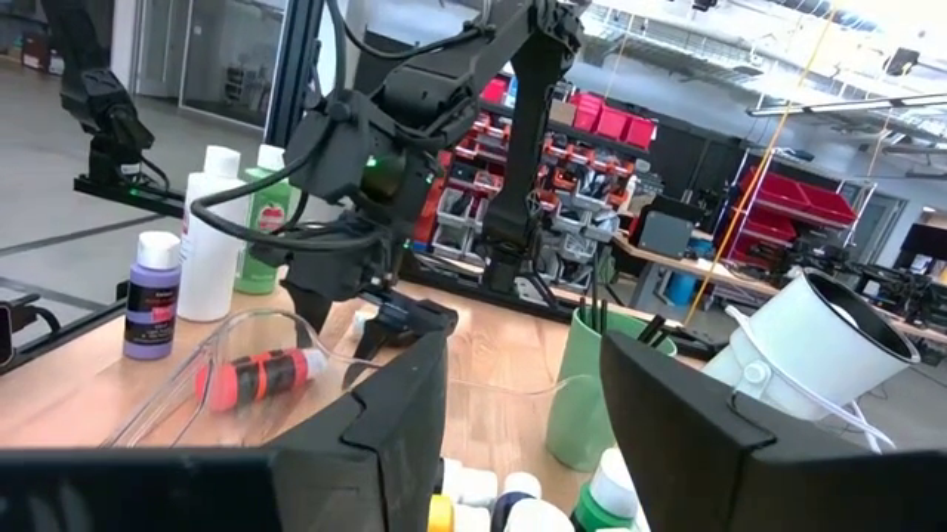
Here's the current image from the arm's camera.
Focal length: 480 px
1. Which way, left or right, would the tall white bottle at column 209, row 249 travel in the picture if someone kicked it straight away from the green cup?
left
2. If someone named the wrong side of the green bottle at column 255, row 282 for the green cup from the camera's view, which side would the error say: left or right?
left
